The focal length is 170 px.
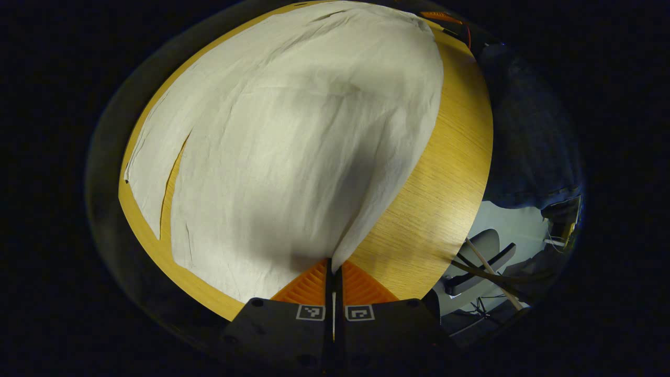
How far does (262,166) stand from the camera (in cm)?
13.1

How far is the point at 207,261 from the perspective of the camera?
146mm

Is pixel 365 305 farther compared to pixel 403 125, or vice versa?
pixel 403 125

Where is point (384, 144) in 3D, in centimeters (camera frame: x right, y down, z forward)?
(3.9, -4.2, 12.4)

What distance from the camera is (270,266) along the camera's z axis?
0.461ft

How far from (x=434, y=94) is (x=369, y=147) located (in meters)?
0.101

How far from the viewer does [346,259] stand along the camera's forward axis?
0.128 m

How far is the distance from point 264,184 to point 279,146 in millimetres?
37

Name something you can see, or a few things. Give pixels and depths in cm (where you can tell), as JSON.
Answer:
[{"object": "wooden table", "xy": [445, 173], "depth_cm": 12.8}, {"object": "chair", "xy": [481, 256]}]

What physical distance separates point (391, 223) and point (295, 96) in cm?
15.3

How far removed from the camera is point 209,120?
0.426 ft

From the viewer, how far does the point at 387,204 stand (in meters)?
0.131

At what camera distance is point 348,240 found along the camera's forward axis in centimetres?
13.4

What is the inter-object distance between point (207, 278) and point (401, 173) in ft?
0.918

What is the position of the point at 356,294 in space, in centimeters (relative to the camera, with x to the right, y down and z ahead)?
(1.2, 6.8, 8.1)

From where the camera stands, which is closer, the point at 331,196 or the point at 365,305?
the point at 365,305

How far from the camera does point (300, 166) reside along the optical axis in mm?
130
